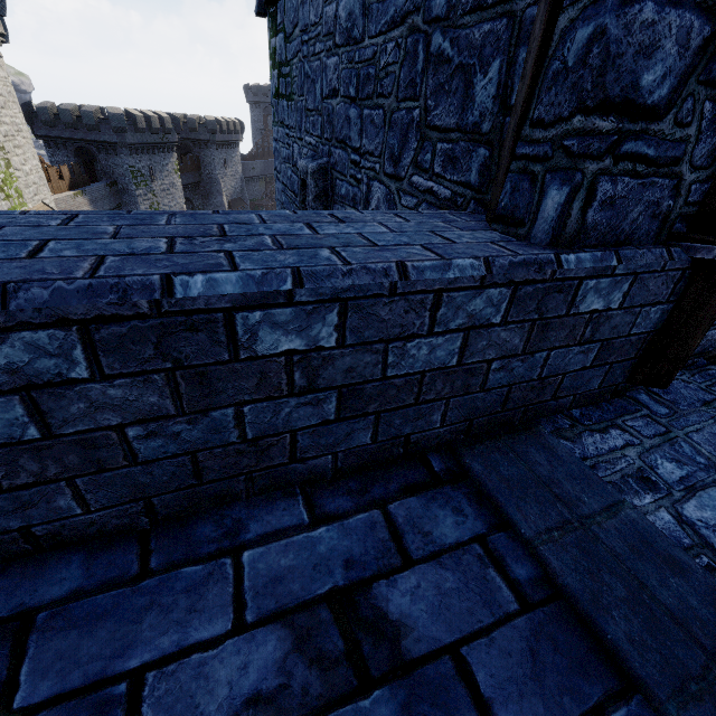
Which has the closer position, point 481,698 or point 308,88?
point 481,698

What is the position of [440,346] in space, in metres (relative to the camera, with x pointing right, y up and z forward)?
(0.35, 0.05, 1.52)

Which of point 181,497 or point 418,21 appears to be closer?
point 181,497

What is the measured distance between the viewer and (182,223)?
1.53 m

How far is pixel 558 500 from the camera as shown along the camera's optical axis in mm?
1652

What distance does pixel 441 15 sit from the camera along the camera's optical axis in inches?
92.7

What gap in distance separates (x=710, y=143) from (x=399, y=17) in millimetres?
2414

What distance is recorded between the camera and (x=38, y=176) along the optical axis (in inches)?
1009

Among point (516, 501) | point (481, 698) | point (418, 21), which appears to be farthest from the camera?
point (418, 21)

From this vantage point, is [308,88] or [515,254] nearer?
[515,254]

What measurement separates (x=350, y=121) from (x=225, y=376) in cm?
380

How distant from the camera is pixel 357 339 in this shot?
1.34 metres

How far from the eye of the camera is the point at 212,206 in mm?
60312

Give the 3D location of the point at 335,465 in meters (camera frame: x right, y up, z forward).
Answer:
(-0.11, -0.51, 1.68)

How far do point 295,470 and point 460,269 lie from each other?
3.60ft

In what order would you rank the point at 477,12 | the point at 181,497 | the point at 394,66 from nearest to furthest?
the point at 181,497
the point at 477,12
the point at 394,66

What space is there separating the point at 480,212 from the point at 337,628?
2.29 meters

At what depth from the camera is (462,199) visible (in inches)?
94.9

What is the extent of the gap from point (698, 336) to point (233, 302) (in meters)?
2.55

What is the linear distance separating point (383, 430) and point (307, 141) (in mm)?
5389

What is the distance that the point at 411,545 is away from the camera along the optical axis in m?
1.45

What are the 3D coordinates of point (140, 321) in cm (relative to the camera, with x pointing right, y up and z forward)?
(-62, 10, 102)

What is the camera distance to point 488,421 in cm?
196
